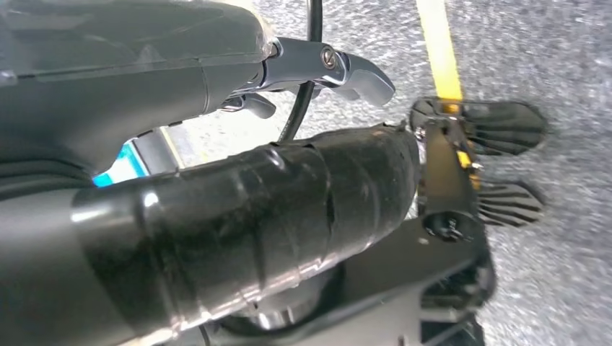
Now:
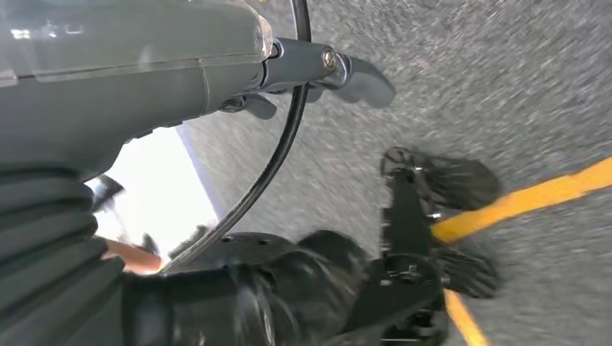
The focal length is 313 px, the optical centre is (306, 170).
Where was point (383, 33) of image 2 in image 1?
out of view
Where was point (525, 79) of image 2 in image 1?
out of view
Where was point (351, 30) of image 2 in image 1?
out of view
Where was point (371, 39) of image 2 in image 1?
out of view
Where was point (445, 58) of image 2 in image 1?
out of view
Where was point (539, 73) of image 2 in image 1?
out of view
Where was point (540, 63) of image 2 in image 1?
out of view
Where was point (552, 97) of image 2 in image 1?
out of view
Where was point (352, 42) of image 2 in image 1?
out of view
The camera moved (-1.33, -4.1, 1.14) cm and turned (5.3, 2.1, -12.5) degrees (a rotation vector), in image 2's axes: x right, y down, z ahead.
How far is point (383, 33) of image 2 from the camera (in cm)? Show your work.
Same point in image 1: out of view, so can't triangulate
Depth by eye ≈ 37.0 cm
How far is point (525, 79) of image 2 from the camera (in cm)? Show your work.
Same point in image 1: out of view, so can't triangulate
Depth by eye ≈ 28.9 cm
